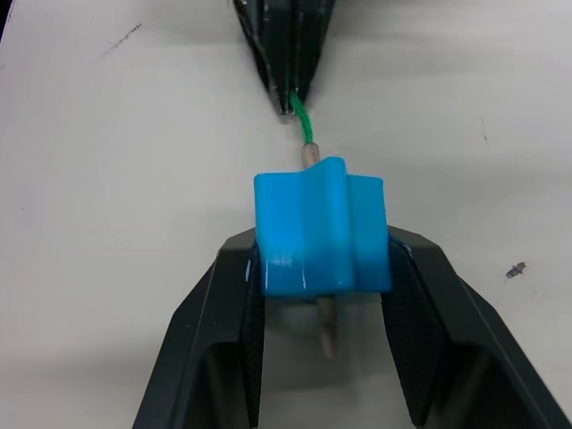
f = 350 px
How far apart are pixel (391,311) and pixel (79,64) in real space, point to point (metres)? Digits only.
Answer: 0.131
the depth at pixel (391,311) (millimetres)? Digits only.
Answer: 80
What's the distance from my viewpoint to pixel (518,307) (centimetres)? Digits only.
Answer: 10.0
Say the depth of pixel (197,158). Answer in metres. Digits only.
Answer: 0.111
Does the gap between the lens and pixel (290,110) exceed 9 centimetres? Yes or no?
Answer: yes
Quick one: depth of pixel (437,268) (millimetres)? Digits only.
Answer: 69
